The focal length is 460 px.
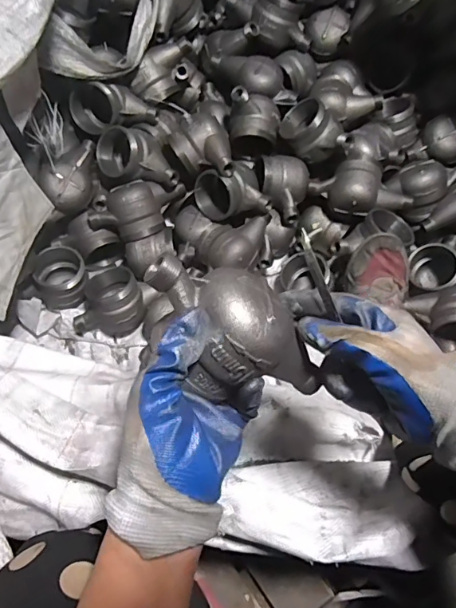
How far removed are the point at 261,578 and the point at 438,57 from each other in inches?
32.76

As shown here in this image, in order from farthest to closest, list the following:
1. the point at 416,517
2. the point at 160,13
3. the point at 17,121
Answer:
1. the point at 160,13
2. the point at 17,121
3. the point at 416,517

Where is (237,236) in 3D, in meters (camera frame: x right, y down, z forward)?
(0.014, -0.104, 0.705)

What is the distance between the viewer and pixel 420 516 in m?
0.457

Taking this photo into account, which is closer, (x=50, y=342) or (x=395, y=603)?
(x=395, y=603)

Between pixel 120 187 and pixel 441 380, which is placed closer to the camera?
pixel 441 380

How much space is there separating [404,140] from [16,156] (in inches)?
23.45

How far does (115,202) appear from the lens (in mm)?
715

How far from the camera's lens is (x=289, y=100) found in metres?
0.757

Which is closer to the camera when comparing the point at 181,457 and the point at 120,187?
the point at 181,457

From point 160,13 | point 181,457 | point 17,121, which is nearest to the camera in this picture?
point 181,457

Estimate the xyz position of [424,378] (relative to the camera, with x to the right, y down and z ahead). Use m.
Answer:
(0.123, 0.047, 0.287)

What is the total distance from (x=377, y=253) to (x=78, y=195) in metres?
0.454

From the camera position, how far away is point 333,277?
73.3 centimetres

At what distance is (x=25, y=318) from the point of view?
28.43 inches

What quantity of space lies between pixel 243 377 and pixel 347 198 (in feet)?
1.574

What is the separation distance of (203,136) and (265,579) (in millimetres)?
641

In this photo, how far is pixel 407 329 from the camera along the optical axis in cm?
31.4

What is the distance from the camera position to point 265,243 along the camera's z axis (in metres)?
0.750

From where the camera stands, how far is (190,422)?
0.284 meters

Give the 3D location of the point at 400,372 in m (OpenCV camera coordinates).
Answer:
(0.109, 0.043, 0.290)

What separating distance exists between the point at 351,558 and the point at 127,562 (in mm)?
264

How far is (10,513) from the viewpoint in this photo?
48.9 centimetres
